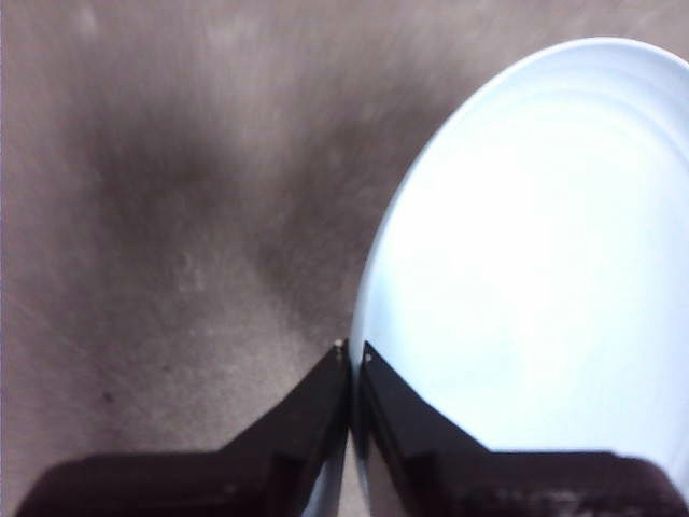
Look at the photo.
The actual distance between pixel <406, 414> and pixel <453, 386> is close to 73 millimetres.
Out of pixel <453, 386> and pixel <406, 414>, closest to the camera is pixel <406, 414>.
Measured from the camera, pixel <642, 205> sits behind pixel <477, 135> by 36 millimetres.
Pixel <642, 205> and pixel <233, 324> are 196 millimetres apart.
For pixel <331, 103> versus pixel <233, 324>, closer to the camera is pixel <233, 324>.
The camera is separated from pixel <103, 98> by 267 millimetres.
